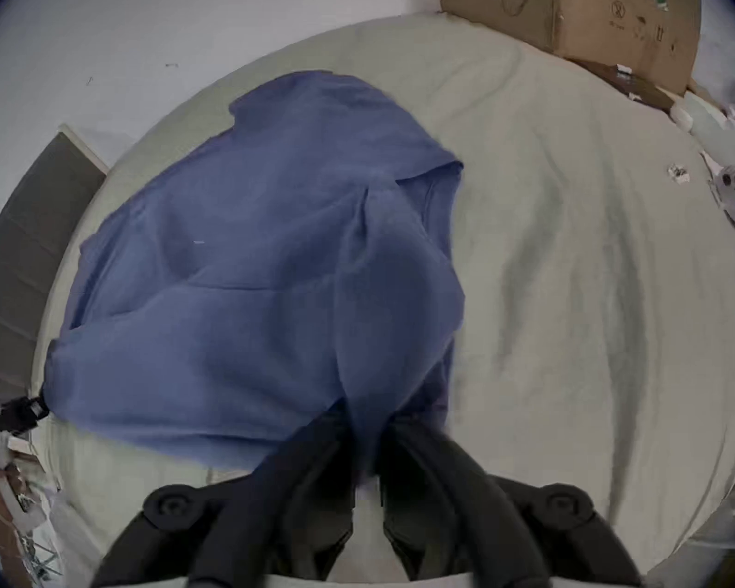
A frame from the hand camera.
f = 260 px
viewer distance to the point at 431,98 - 207 mm
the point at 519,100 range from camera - 185 mm
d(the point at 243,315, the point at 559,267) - 188 mm
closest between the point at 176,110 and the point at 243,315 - The point at 243,315
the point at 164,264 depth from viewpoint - 189 mm
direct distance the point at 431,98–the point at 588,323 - 237 mm
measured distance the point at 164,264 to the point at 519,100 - 373 mm
